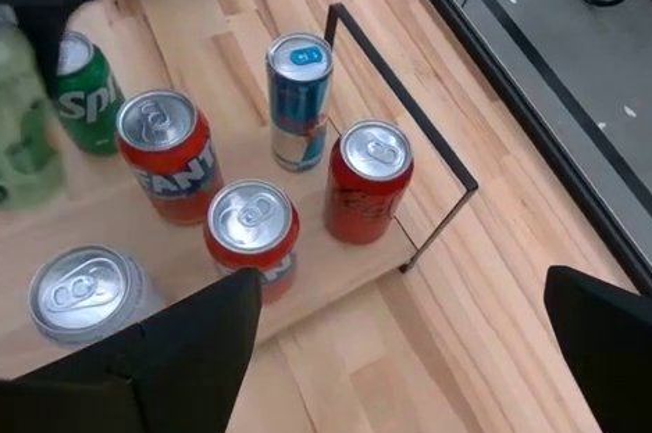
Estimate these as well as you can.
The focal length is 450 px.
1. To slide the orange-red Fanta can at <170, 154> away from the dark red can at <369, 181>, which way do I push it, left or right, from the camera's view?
left
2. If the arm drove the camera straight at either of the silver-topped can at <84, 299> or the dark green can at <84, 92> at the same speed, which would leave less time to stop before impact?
the silver-topped can
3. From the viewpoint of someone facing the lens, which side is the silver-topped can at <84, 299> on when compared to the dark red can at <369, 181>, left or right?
right
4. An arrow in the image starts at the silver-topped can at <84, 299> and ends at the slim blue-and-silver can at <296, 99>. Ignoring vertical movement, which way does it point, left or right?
right
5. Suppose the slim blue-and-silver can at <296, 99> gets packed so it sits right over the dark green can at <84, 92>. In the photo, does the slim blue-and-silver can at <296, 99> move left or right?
left
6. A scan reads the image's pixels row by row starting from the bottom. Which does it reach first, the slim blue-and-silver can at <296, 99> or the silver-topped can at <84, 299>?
the silver-topped can
